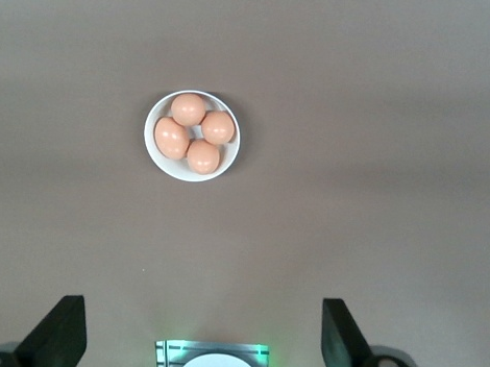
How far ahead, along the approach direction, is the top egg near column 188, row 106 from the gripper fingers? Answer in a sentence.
The fingertips would draw level with the top egg near column 188, row 106 after a forward move of 0.332 m.
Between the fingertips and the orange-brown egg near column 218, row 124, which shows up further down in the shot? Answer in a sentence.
In the shot, the fingertips appear further down.
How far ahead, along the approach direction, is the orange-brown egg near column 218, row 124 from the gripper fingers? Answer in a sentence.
The fingertips would draw level with the orange-brown egg near column 218, row 124 after a forward move of 0.336 m.
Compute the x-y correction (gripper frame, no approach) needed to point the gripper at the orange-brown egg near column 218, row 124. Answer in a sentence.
The alignment correction needed for the orange-brown egg near column 218, row 124 in the gripper frame is 0.005 m left and 0.064 m up.
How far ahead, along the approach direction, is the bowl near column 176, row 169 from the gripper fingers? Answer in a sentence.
The fingertips would draw level with the bowl near column 176, row 169 after a forward move of 0.369 m.
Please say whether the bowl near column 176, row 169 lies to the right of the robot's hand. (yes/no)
No
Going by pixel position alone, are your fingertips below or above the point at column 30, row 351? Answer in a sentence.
In the photo, the fingertips are above the point at column 30, row 351.
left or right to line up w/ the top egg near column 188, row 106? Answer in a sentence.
To line up with the top egg near column 188, row 106, the gripper must shift left.
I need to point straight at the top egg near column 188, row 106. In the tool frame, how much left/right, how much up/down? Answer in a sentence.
Aligning the claw with the top egg near column 188, row 106 in the tool frame takes 0.041 m left and 0.086 m up.
